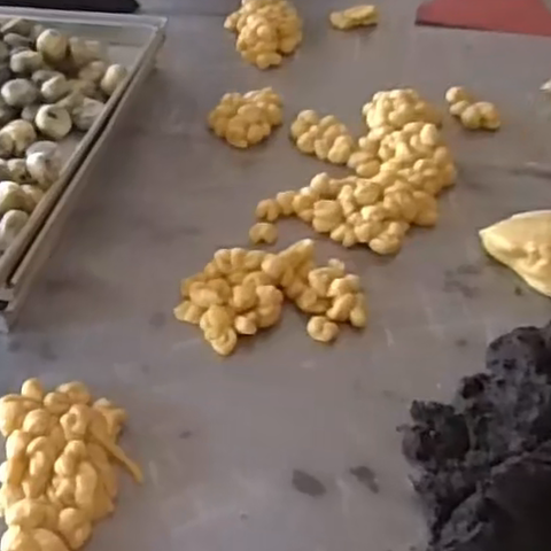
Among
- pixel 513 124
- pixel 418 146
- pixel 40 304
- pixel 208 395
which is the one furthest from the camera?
pixel 513 124

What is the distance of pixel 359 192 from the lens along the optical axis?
80.5 centimetres

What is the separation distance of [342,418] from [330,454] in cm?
3.7

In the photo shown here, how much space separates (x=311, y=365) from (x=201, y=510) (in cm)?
17.0

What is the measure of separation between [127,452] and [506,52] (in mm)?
753

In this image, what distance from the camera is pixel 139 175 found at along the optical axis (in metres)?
0.886

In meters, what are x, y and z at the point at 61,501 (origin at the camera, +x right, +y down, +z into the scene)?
(-0.163, 0.173, 0.558)

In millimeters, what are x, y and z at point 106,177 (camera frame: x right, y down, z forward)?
(-202, -117, 879)

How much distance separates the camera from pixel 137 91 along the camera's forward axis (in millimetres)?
997

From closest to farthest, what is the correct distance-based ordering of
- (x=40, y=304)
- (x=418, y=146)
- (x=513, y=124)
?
(x=40, y=304)
(x=418, y=146)
(x=513, y=124)

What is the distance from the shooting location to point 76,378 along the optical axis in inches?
25.78

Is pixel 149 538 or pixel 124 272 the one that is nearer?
pixel 149 538

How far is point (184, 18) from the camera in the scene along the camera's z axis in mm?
1131

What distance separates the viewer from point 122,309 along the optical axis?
2.368 ft

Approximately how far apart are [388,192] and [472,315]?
0.511 ft

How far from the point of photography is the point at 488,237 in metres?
0.777

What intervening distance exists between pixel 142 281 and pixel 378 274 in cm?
23.0

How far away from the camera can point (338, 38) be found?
109.9 cm

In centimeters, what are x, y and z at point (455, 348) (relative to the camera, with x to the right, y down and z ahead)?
(15.0, 6.3, 70.0)

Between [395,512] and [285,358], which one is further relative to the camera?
[285,358]

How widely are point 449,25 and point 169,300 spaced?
63.4 cm

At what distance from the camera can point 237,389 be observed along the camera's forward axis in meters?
0.656

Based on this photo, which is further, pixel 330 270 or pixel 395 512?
pixel 330 270
